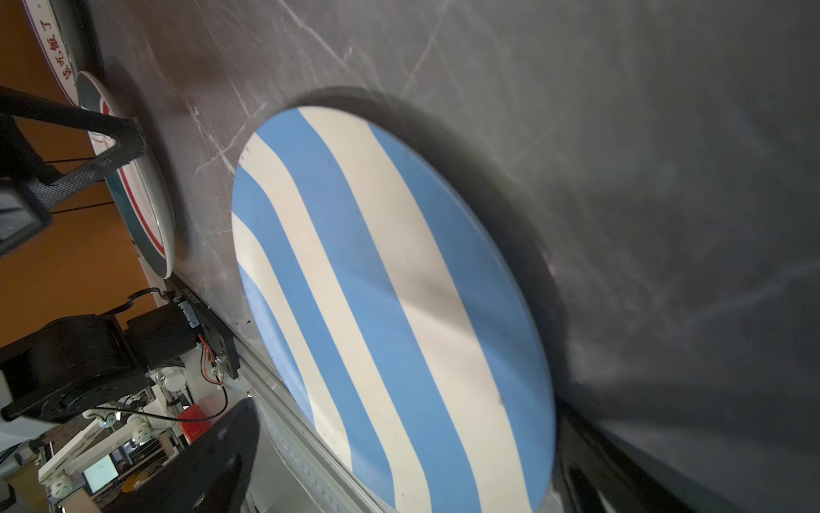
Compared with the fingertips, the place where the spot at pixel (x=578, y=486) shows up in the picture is lower.
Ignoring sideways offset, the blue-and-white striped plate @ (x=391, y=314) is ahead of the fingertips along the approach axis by 3.7 cm.
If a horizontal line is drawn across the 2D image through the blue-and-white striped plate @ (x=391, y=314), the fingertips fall below it.
